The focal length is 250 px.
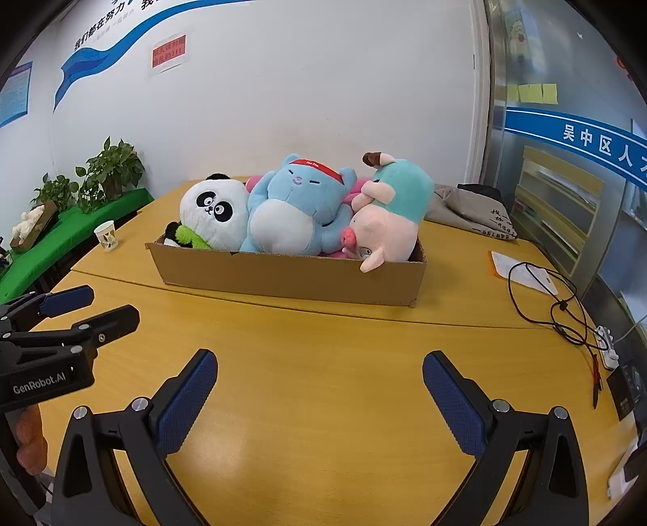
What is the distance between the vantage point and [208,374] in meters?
0.09

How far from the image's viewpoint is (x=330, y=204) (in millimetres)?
350

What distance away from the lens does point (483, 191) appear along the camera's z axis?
718 millimetres

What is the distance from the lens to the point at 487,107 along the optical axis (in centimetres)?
64.2

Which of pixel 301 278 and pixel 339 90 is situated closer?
pixel 301 278

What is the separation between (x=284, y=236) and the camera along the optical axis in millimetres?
338

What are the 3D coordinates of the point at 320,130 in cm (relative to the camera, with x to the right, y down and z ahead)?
(0.0, -59.3, 86.0)

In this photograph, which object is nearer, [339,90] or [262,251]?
[262,251]

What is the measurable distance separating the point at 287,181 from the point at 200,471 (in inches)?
14.77

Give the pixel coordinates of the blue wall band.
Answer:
(599, 142)

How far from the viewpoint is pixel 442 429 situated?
204 millimetres

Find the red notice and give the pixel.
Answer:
(169, 51)

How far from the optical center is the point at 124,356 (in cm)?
26.5

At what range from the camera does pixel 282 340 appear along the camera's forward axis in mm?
309

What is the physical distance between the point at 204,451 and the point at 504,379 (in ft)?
1.20

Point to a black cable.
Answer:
(546, 300)

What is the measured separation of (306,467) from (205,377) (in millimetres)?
165

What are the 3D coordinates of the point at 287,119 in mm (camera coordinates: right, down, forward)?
(-132, -645, 844)

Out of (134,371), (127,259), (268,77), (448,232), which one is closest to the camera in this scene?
(134,371)

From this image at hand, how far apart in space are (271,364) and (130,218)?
131.3 cm
